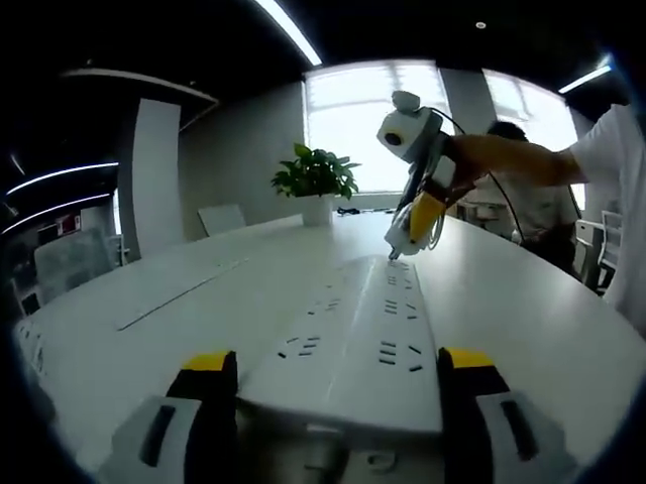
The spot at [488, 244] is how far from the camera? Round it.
36 centimetres.
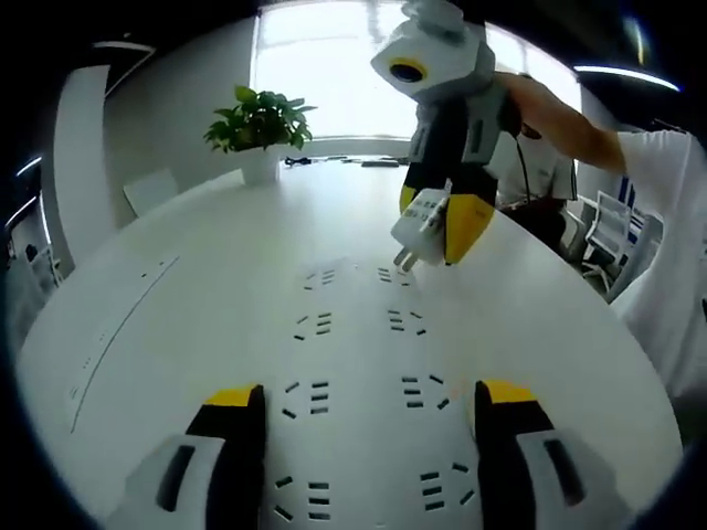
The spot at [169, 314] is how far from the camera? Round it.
16 centimetres.
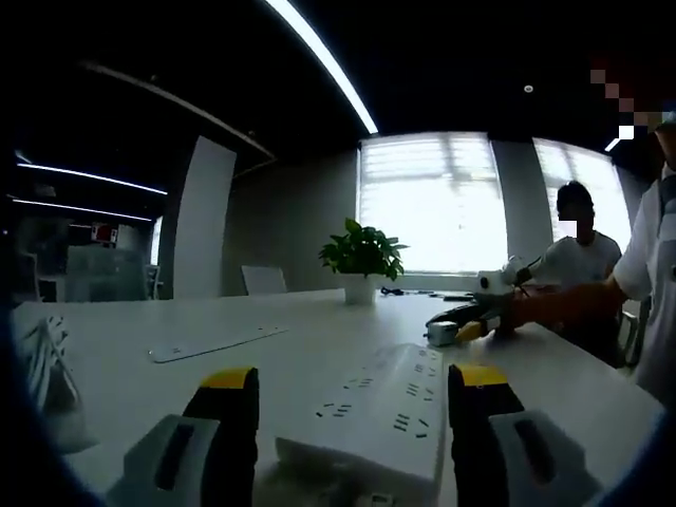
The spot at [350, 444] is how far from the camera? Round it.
9 centimetres.
